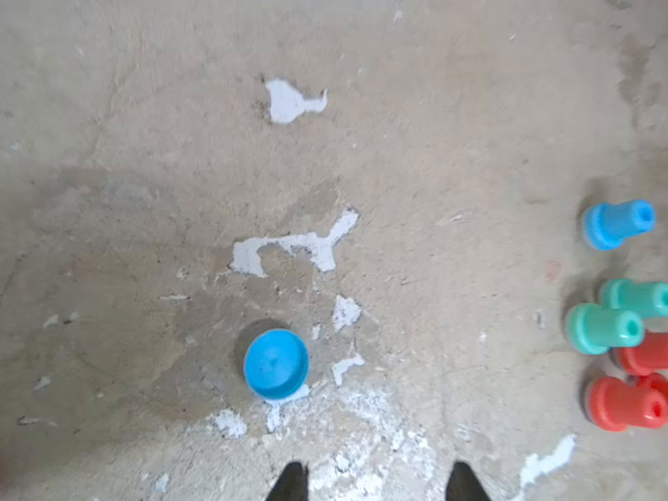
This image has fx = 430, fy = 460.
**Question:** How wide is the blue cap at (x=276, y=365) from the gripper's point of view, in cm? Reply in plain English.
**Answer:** The true width of the blue cap at (x=276, y=365) is 2.6 cm.

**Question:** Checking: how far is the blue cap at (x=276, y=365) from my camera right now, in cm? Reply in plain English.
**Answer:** The camera sees the blue cap at (x=276, y=365) at a depth of 17.9 cm.

